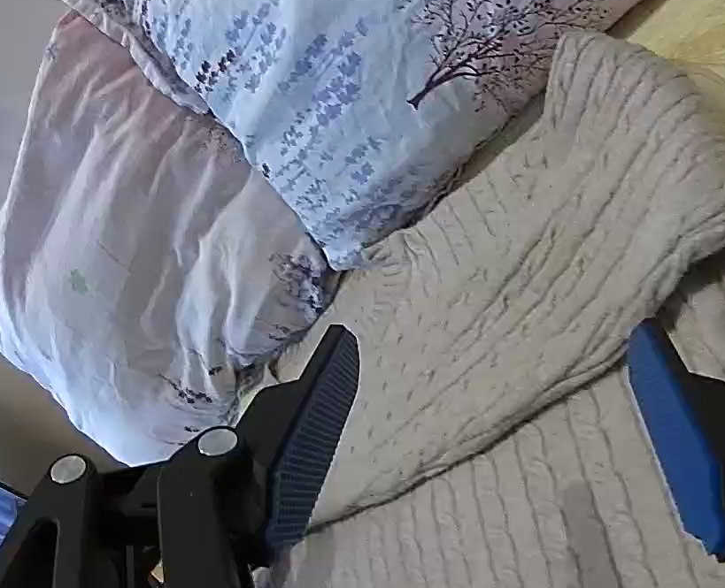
(1) When you look at this photo, can you tell me which of the two, the point at (697, 136) or the point at (468, 396), is positioned farther away from the camera that took it?
Solution: The point at (468, 396).
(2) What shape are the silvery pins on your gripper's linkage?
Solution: Round, like small discs.
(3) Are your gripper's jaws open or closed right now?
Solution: They are open, with a wide gap between them.
(4) The sweater at (497, 548) is how far from the camera?
Solution: 0.198 m.
(5) From this vantage point, how far off is the spot at (585, 221)?
Solution: 0.213 m.
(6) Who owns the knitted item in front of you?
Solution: I can't tell from the photo who owns it.
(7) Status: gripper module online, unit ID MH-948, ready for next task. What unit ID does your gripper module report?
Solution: My gripper module reports unit ID MH-948.
